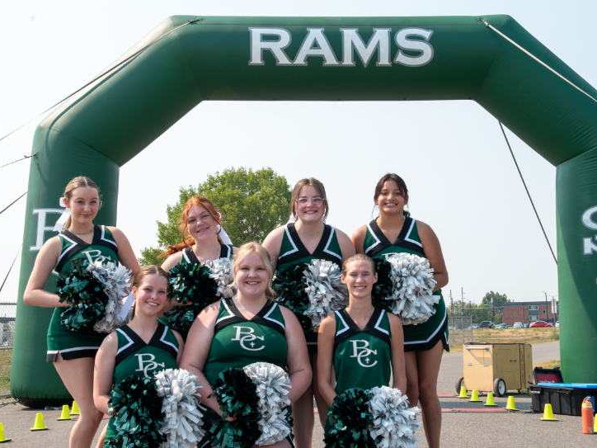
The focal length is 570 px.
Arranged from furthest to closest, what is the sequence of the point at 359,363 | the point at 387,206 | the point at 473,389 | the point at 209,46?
1. the point at 473,389
2. the point at 209,46
3. the point at 387,206
4. the point at 359,363

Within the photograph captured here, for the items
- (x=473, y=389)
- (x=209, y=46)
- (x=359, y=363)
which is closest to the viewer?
(x=359, y=363)

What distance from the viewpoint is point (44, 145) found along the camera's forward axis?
7.01 meters

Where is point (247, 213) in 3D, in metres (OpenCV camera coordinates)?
(-2.53, -0.53, 28.43)

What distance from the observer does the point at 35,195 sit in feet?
22.9

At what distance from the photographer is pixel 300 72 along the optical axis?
7.02 m

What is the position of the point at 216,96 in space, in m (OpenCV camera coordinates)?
(-1.07, -1.66, 7.42)

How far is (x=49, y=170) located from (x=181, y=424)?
203 inches

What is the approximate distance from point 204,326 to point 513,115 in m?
5.52

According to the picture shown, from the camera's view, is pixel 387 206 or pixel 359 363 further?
pixel 387 206

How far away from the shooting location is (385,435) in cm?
288

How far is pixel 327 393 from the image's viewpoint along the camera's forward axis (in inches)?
127

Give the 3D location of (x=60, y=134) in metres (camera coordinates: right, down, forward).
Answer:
(-2.91, -1.10, 6.95)

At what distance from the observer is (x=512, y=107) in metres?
7.13

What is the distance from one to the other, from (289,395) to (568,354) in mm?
5678

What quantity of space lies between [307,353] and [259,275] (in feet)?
1.70

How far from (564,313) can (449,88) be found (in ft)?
10.6

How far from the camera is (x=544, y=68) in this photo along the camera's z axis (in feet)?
22.6

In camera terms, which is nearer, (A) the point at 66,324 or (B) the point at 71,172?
(A) the point at 66,324

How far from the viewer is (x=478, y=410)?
25.6 ft

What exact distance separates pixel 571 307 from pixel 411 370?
13.8 ft

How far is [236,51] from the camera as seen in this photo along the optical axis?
6.93 m

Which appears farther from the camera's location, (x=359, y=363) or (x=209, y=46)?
(x=209, y=46)
